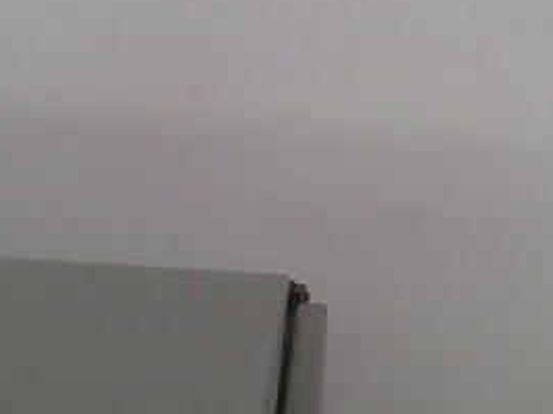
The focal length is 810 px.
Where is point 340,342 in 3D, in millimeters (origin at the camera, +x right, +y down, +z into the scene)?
(14, 31, 184)

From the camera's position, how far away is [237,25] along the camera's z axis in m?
0.23

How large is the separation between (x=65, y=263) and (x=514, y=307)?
0.11m

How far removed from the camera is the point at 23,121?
22.0cm

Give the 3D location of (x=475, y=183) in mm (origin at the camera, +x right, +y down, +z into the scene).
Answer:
(48, -6, 199)

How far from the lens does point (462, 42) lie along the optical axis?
21.8 cm

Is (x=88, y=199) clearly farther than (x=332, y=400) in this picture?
Yes

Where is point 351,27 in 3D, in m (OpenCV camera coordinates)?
(0.020, -0.049, 0.223)

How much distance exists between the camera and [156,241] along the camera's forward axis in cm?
20.0

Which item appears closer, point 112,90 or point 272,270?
point 272,270

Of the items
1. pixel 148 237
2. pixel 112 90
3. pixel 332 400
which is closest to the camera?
pixel 332 400

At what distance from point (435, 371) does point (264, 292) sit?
0.04 metres

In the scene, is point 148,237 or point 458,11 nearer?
point 148,237

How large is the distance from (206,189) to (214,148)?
0.040 ft

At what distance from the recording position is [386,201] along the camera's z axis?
198 mm

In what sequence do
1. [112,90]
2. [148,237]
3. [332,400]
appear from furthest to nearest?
1. [112,90]
2. [148,237]
3. [332,400]

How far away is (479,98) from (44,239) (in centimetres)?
11.6

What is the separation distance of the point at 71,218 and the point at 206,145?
0.128 ft

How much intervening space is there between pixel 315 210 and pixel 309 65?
0.142ft

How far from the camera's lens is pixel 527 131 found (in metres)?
0.20

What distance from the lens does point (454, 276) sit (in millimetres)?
188

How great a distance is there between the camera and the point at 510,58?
8.41 inches

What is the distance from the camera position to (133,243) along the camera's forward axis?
0.20 metres
